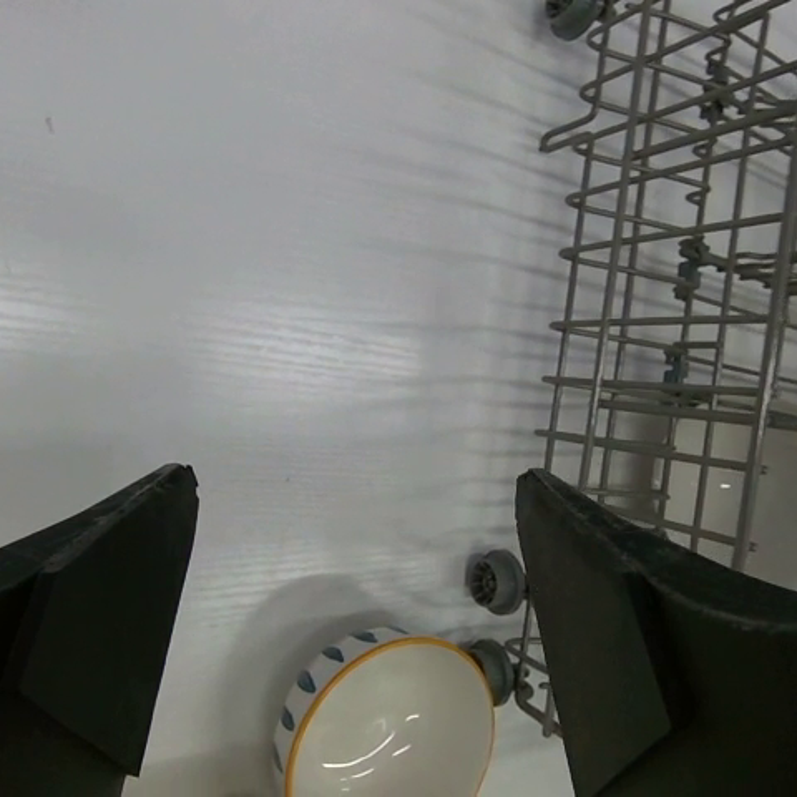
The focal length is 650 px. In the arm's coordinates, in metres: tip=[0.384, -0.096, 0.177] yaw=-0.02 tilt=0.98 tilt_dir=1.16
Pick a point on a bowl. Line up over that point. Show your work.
Bowl: pixel (387, 714)
Going straight down, the gripper lands at: (192, 439)
Offset right in the picture ≈ 0.089 m
Offset up in the picture ≈ -0.140 m
Picture right, in the arm's axes = (cos(yaw), sin(yaw)) = (cos(-0.02), sin(-0.02)) = (1.000, -0.020)
Picture up, in the arm's axes = (-sin(yaw), cos(yaw)) = (0.020, 1.000)
Move = offset right × picture right + offset up × picture up = 0.089 × (1.000, -0.020) + (-0.140) × (0.020, 1.000) = (0.086, -0.142) m
Target = tip + move = (0.384, -0.096) + (0.086, -0.142) = (0.470, -0.238) m
Length of the move = √(0.086² + (-0.142)²) = 0.166 m
Lined up before the move (within 0.02 m)? 0.166 ≥ 0.02, so no
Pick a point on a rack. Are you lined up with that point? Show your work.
Rack: pixel (701, 107)
Going straight down, the gripper lands at: (192, 439)
Offset right in the picture ≈ 0.316 m
Offset up in the picture ≈ 0.203 m
Picture right, in the arm's axes = (cos(yaw), sin(yaw)) = (cos(-0.02), sin(-0.02)) = (1.000, -0.020)
Picture up, in the arm's axes = (-sin(yaw), cos(yaw)) = (0.020, 1.000)
Move = offset right × picture right + offset up × picture up = 0.316 × (1.000, -0.020) + 0.203 × (0.020, 1.000) = (0.320, 0.197) m
Target = tip + move = (0.384, -0.096) + (0.320, 0.197) = (0.704, 0.101) m
Length of the move = √(0.320² + 0.197²) = 0.376 m
Lined up (within 0.02 m)? 0.376 ≥ 0.02, so no
